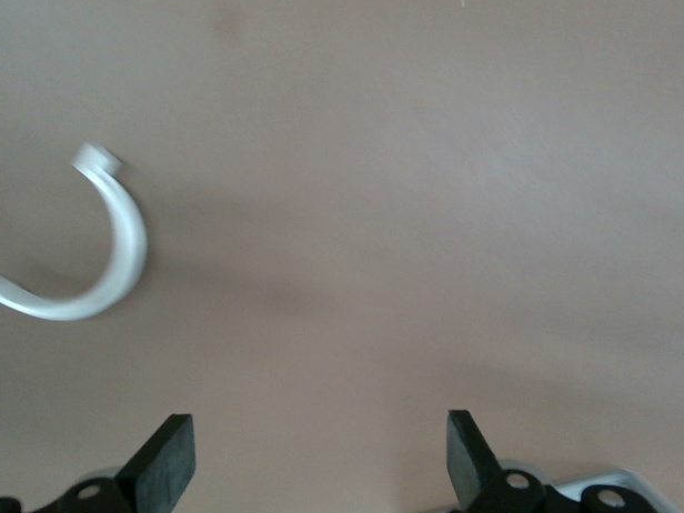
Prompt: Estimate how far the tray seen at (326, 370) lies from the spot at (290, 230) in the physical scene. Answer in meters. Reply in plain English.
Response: I can't tell, because I don't see any tray.

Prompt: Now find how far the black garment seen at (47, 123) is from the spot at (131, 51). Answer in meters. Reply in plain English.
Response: This image doesn't seem to have a black garment in it.

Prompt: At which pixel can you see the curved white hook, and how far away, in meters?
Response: (127, 259), 0.424 m

